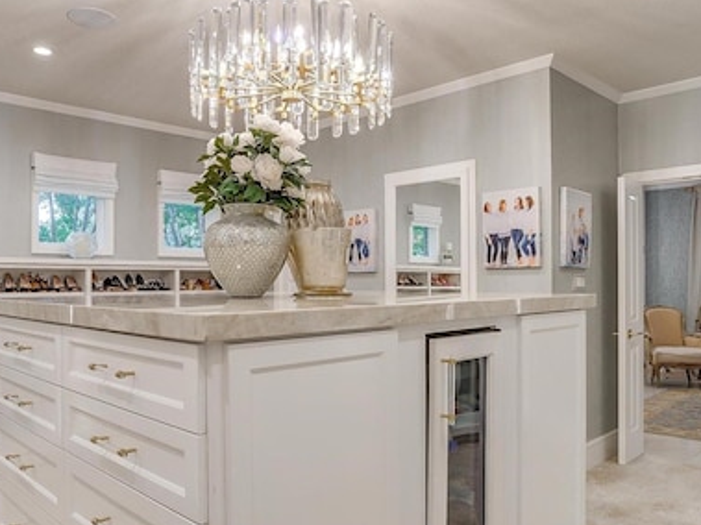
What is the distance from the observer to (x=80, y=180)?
16.0 ft

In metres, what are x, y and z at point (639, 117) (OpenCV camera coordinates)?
(2.20, -1.10, 4.73)

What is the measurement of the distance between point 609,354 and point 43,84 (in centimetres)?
460

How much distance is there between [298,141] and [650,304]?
28.9 feet

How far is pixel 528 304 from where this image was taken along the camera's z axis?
6.36ft

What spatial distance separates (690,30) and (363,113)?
7.98 ft

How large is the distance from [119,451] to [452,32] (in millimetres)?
3034

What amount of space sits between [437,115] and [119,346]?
3706 mm

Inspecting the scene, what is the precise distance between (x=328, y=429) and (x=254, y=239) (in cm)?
60

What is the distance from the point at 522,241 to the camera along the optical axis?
4.10 metres

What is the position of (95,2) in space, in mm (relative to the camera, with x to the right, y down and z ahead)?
(-1302, -1320, 3068)

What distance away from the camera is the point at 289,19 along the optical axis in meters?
2.59

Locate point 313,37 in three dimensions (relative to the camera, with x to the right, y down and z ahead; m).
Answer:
(-0.17, -1.00, 2.71)

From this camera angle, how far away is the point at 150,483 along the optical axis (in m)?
1.28

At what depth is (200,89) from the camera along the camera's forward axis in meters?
2.89

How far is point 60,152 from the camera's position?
4798 millimetres

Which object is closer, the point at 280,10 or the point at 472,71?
the point at 280,10

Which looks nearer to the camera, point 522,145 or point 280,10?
point 280,10

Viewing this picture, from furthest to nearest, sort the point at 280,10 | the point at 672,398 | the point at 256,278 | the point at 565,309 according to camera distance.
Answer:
the point at 672,398 > the point at 280,10 > the point at 565,309 > the point at 256,278

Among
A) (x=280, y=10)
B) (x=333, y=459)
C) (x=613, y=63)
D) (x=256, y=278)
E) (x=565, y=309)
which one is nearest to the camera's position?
(x=333, y=459)

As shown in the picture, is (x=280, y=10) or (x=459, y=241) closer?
(x=280, y=10)

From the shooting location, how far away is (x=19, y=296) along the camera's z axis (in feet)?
13.7

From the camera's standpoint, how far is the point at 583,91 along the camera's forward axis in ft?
14.4
